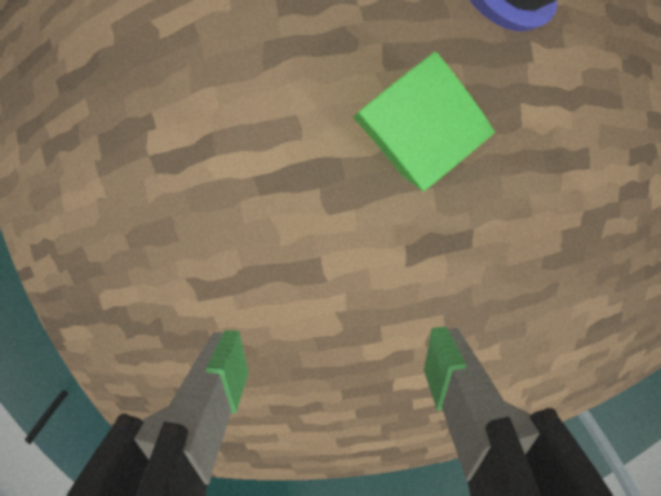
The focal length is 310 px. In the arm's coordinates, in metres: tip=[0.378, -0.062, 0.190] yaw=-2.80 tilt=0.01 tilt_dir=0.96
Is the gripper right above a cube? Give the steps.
Cube: pixel (425, 122)
Where the gripper would land: (336, 226)
Offset right in the picture ≈ 0.053 m
Offset up in the picture ≈ 0.082 m
Picture right, in the arm's axes = (cos(yaw), sin(yaw)) = (cos(-2.80), sin(-2.80)) = (-0.942, -0.335)
Picture up, in the arm's axes = (-sin(yaw), cos(yaw)) = (0.335, -0.942)
Move = offset right × picture right + offset up × picture up = 0.053 × (-0.942, -0.335) + 0.082 × (0.335, -0.942) = (-0.022, -0.095) m
New position = tip + move = (0.378, -0.062) + (-0.022, -0.095) = (0.356, -0.157) m
Length of the move = √((-0.022)² + (-0.095)²) = 0.098 m
Lined up (within 0.02 m)? 0.098 ≥ 0.02, so no
